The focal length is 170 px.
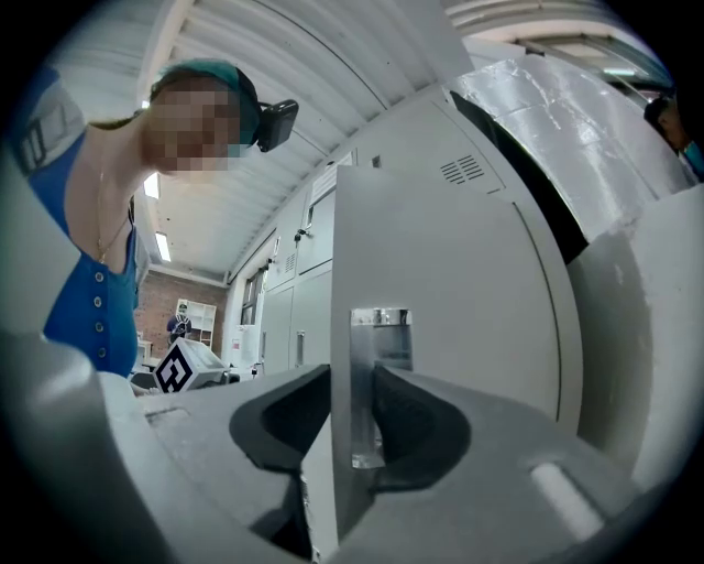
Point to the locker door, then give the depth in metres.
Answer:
(440, 277), 0.125 metres

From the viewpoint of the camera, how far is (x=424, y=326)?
0.380ft

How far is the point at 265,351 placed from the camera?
595 mm

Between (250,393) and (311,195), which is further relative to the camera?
(311,195)

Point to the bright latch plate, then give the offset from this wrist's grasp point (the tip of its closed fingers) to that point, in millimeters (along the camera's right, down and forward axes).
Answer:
[382, 332], offset (28, -18, 8)

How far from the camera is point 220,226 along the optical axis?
2406 millimetres

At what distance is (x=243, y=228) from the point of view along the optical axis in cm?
257.6

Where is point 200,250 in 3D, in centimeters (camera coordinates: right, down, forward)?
(-355.1, -74.6, 304.0)

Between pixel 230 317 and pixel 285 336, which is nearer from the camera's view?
pixel 285 336

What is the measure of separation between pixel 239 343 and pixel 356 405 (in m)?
1.88

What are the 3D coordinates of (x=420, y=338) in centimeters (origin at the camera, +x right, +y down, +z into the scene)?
(5.0, 4.1, 11.4)

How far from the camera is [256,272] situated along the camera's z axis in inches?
144.10

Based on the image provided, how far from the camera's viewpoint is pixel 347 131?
1.28 metres

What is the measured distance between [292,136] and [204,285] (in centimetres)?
455.1

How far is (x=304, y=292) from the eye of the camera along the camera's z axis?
48.8cm

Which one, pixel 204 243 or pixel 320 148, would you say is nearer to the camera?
pixel 320 148

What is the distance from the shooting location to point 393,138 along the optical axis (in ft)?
1.28

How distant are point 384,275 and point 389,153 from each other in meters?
0.44

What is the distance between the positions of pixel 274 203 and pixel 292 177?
54.9 cm
